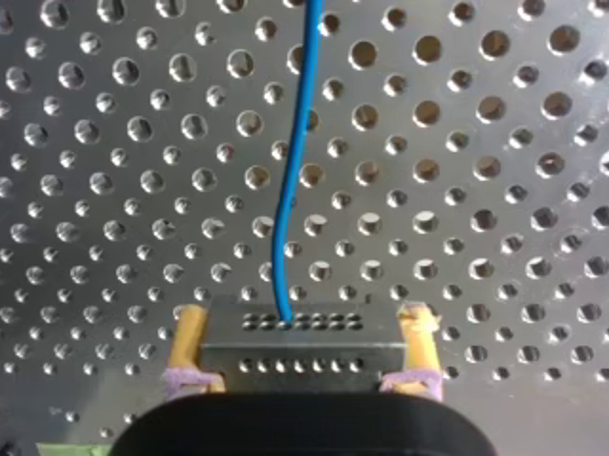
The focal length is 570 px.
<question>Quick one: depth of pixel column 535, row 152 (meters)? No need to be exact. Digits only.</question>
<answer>0.19</answer>
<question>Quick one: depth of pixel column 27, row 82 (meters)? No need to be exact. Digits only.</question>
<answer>0.20</answer>
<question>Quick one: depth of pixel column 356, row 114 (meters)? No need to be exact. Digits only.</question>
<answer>0.20</answer>
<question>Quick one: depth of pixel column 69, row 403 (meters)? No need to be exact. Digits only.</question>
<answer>0.27</answer>
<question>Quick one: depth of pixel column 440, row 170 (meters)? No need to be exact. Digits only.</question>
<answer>0.20</answer>
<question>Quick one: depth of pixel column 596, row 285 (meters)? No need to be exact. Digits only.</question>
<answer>0.21</answer>
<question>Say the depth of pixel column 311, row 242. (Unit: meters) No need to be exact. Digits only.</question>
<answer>0.22</answer>
